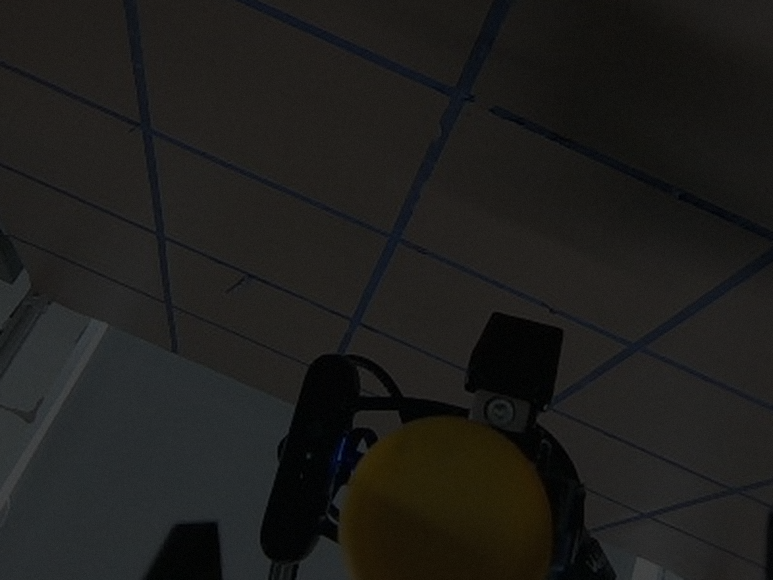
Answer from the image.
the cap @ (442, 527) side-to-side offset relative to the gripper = 8 millimeters left
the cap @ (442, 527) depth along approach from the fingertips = 18 millimeters
